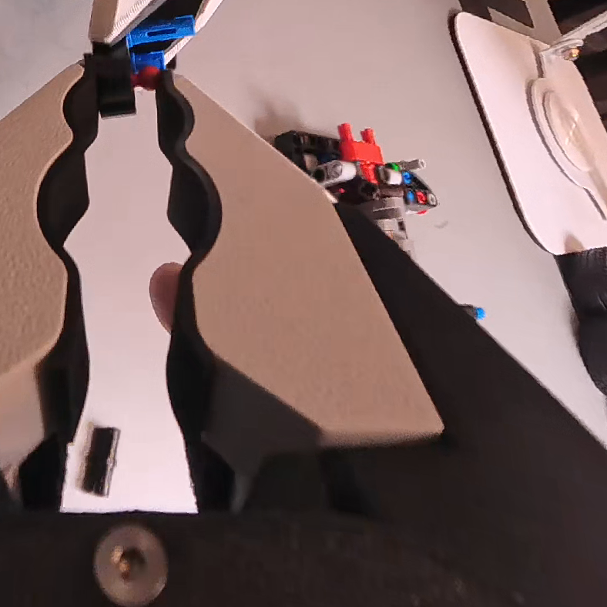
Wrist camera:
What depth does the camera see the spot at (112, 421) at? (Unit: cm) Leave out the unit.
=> 18
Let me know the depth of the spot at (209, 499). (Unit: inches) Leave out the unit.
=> 8
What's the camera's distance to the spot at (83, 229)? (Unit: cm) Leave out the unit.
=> 18
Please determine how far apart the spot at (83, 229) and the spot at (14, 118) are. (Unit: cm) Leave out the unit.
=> 8
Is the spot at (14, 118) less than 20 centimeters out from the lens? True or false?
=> true
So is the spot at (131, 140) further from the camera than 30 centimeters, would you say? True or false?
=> false
